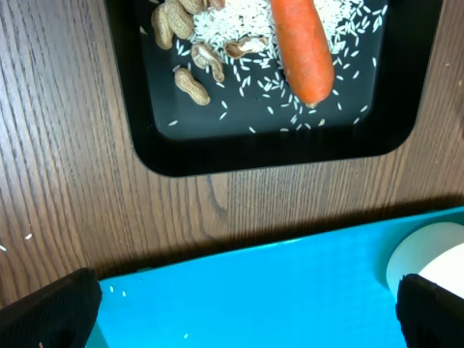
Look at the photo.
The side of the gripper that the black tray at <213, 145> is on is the left.
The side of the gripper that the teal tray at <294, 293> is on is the right.
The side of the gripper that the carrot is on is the right.
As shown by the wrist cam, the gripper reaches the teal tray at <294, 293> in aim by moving down.
